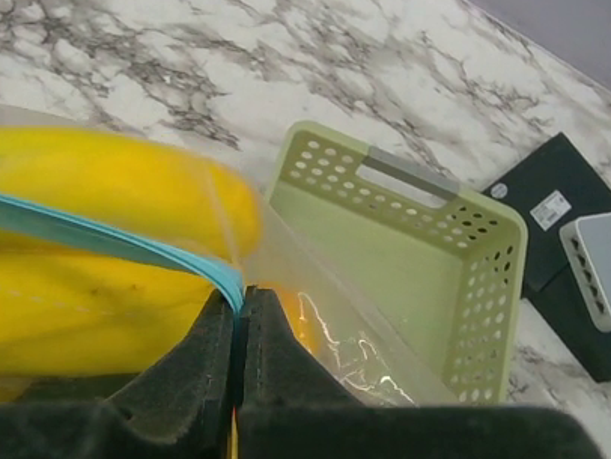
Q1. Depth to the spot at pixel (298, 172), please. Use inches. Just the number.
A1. 19.7

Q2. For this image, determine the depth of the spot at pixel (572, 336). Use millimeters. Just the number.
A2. 545

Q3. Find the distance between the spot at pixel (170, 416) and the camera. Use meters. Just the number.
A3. 0.072

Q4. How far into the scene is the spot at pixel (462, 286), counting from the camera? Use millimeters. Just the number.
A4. 535

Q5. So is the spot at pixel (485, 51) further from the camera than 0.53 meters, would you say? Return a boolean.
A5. true

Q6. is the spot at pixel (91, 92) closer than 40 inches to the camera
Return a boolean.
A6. true

